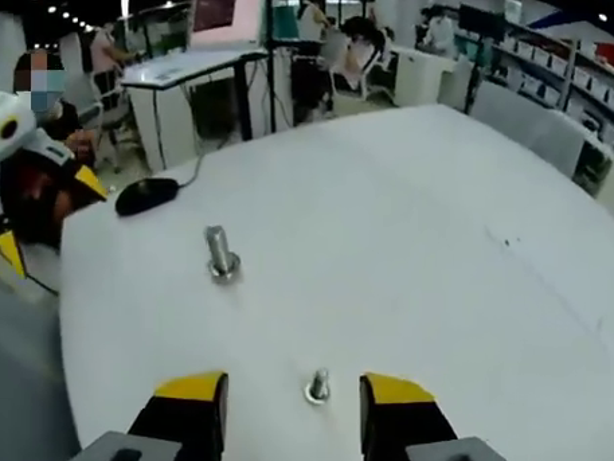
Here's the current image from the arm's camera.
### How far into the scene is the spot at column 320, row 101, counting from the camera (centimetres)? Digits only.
220.2

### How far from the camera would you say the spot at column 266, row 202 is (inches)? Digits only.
16.3

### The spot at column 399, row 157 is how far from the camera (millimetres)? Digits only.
534

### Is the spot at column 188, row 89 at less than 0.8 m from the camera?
No

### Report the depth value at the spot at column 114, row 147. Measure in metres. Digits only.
2.275

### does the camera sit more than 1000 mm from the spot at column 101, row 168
Yes

